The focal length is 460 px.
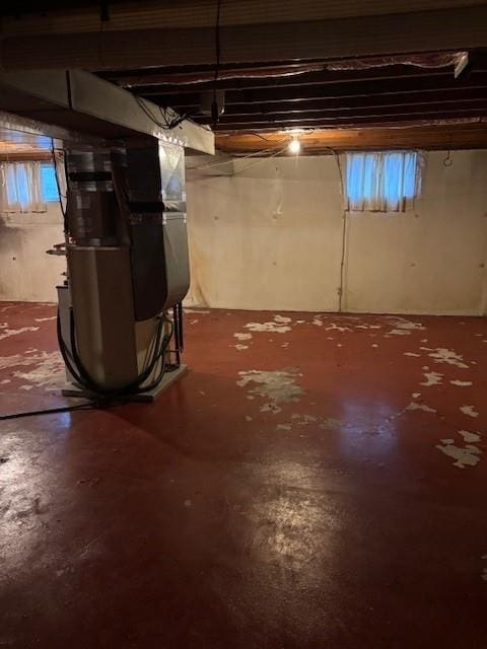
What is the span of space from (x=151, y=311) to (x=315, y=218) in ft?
11.8

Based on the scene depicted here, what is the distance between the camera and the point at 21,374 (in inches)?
164

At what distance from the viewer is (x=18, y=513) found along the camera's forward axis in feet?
7.39

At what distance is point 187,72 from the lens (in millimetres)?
2510

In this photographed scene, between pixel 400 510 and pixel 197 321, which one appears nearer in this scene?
pixel 400 510

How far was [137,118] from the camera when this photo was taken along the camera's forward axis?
2.82 metres

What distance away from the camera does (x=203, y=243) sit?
6664 millimetres

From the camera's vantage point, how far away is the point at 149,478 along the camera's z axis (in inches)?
100

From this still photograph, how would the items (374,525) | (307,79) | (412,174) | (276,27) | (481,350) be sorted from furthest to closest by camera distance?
(412,174) → (481,350) → (307,79) → (374,525) → (276,27)

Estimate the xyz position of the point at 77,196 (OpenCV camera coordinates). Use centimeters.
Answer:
(-120, -92, 332)

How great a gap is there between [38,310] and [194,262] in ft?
7.89

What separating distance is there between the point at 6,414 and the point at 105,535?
5.72ft

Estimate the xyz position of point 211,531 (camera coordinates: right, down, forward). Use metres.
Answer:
(-0.15, 0.95, 2.10)

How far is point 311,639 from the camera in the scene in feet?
5.11

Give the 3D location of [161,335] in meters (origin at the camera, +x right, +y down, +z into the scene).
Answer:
(-0.67, 0.09, 3.80)

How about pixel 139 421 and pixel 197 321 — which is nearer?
pixel 139 421

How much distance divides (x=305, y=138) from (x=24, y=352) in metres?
4.04

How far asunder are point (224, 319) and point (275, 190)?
1.92m

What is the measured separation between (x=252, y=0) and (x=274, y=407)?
2.54 meters

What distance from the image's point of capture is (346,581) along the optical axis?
1.81 metres

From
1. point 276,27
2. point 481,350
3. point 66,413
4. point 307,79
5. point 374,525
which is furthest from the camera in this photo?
point 481,350

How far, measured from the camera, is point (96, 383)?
11.8 feet

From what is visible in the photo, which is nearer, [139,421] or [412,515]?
[412,515]
